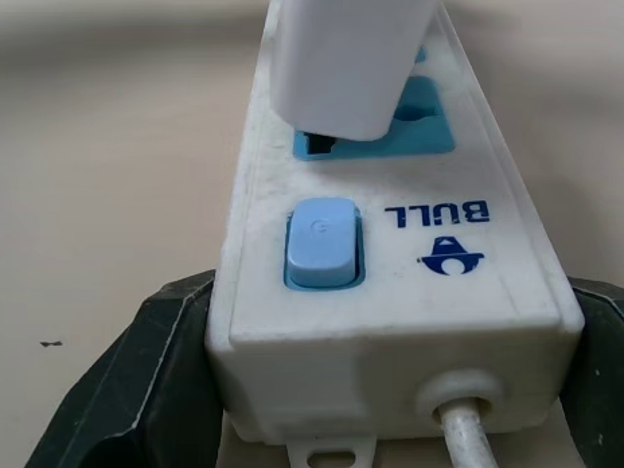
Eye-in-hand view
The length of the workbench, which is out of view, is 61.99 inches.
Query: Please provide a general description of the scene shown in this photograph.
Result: A white electrical device with blue details lies on a pale surface, with a white object plugged into it near the top of the view. Dark gripper fingers are visible on either side of the device, and a white cable extends from its near end.
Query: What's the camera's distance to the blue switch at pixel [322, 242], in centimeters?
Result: 8.1 centimetres
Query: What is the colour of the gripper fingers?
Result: The gripper fingers are black.
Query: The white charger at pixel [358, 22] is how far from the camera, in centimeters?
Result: 8.1 centimetres
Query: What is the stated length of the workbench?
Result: The stated length of the workbench is 61.99 inches.
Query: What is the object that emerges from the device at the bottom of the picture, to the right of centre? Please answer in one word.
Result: Cable
